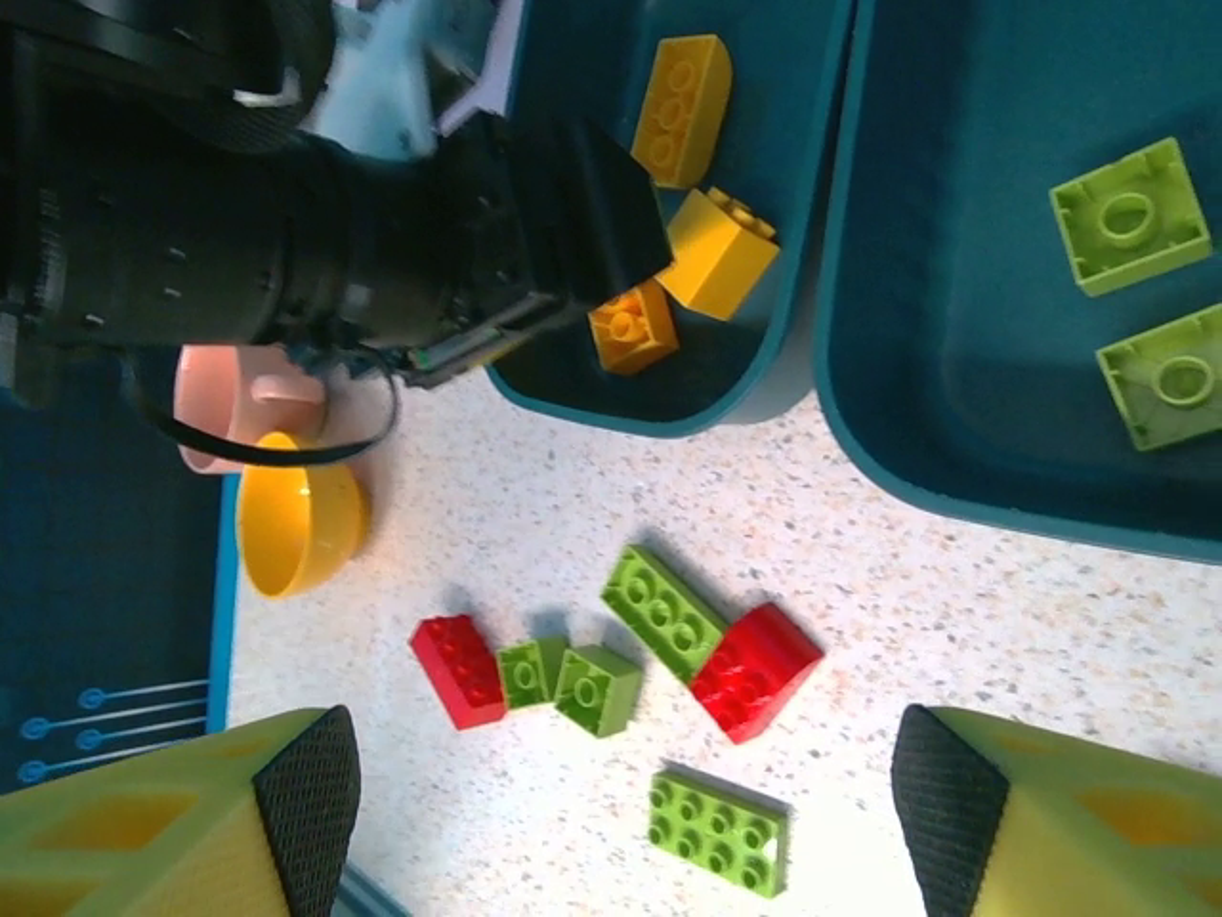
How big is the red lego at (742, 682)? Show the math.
Physical span ≈ 4.9 cm
Edge pixels: (713, 714), (796, 627)
Span in pixels = √((796 − 713)² + (714 − 627)²) = 120 px
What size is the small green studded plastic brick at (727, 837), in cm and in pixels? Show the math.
Physical span ≈ 6.3 cm
Edge pixels: (652, 807), (785, 860)
Span in pixels = √((785 − 652)² + (860 − 807)²) = 143 px
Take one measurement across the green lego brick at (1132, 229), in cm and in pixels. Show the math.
Physical span ≈ 3.5 cm
Edge pixels: (1110, 165), (1150, 278)
Span in pixels = √((1150 − 1110)² + (278 − 165)²) = 120 px
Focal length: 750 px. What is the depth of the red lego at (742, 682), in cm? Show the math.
Depth = focal length × physical span / span in pixels = 750 × 4.9 / 120 = 30.6 cm
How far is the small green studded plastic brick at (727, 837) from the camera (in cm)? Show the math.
Depth = focal length × physical span / span in pixels = 750 × 6.3 / 143 = 33.0 cm
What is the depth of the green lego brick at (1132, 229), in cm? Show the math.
Depth = focal length × physical span / span in pixels = 750 × 3.5 / 120 = 21.9 cm
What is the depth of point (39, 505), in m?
0.614
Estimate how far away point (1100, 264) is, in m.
0.219
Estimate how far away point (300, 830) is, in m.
0.079
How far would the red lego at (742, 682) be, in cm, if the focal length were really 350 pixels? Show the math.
Depth = focal length × physical span / span in pixels = 350 × 4.9 / 120 = 14.3 cm
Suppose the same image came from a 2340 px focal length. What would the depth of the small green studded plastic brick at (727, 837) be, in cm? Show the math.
Depth = focal length × physical span / span in pixels = 2340 × 6.3 / 143 = 103.1 cm
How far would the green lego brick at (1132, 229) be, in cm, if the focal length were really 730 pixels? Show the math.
Depth = focal length × physical span / span in pixels = 730 × 3.5 / 120 = 21.3 cm
